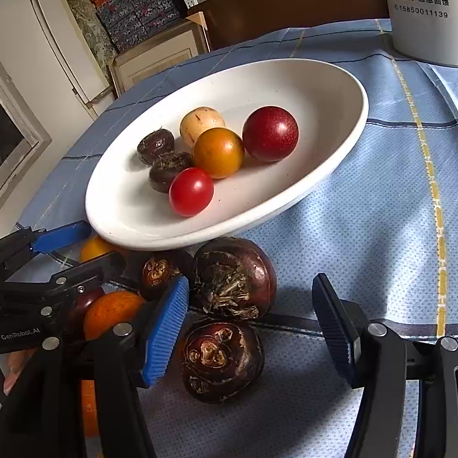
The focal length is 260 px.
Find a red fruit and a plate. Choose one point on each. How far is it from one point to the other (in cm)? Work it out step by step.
Red fruit: at (269, 129), depth ~ 16.2 cm
Plate: at (326, 100), depth ~ 21.2 cm
Gap across the image ~ 7.2 cm
Depth gap = 21.2 - 16.2 = 5.0 cm
Distance = sqrt(gap across the image**2 + depth gap**2) = sqrt(7.2**2 + 5.0**2) = 8.8 cm
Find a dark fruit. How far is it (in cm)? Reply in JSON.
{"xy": [222, 354], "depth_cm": 9.9}
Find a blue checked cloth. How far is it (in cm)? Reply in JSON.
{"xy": [451, 223], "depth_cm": 11.8}
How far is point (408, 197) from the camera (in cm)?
14.0
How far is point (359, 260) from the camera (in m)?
0.13
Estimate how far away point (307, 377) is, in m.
0.10
